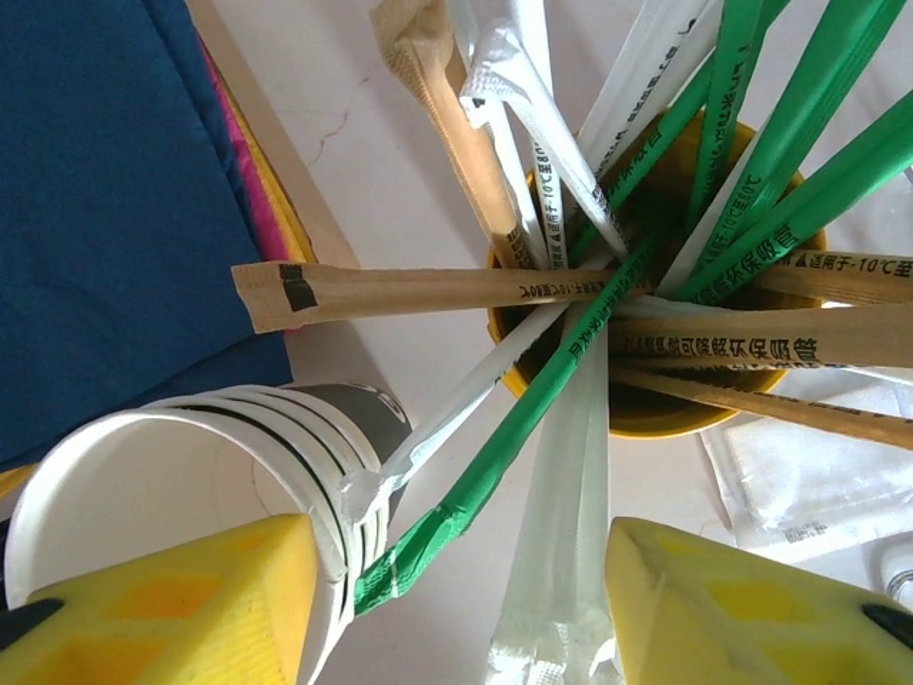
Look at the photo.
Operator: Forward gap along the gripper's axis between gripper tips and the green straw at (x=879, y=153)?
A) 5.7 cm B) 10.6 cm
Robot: A
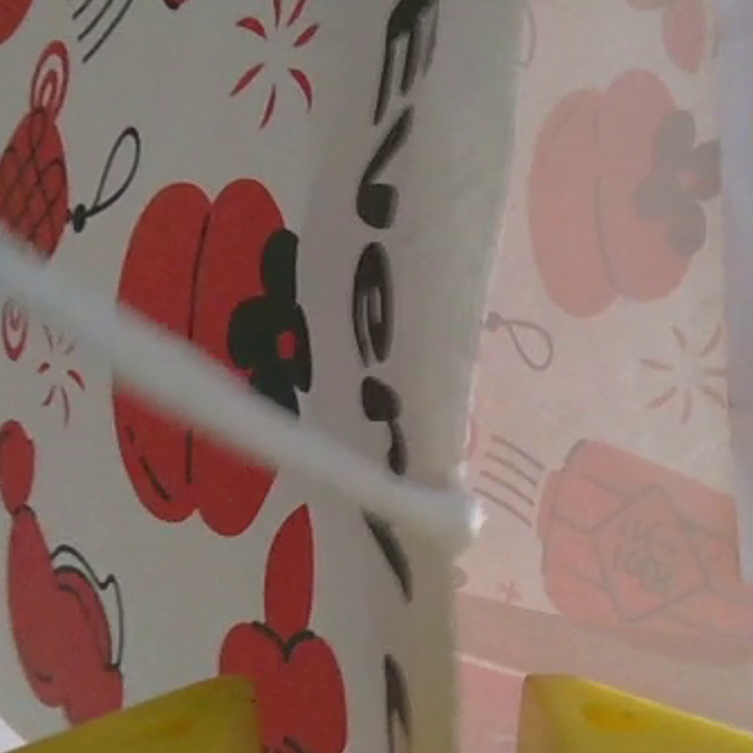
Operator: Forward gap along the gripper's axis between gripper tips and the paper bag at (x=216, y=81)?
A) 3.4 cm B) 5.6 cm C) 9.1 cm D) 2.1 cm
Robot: B
